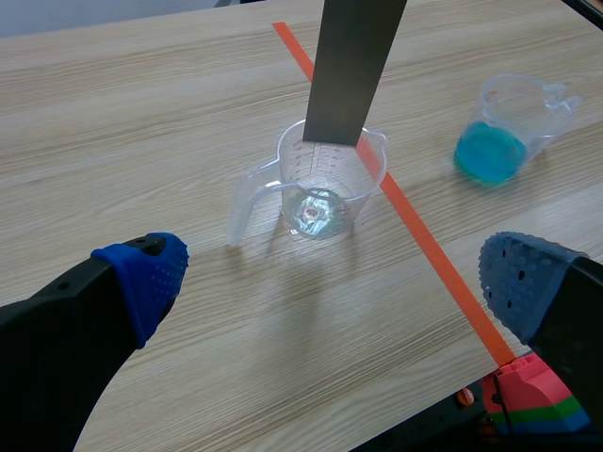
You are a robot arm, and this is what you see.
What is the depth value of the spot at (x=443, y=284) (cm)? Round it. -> approximately 36 cm
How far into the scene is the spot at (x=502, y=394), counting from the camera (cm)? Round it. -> approximately 31 cm
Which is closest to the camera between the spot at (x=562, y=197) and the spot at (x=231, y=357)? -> the spot at (x=231, y=357)
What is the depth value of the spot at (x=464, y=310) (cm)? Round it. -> approximately 35 cm
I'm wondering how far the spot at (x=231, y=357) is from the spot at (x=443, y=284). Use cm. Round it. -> approximately 21 cm
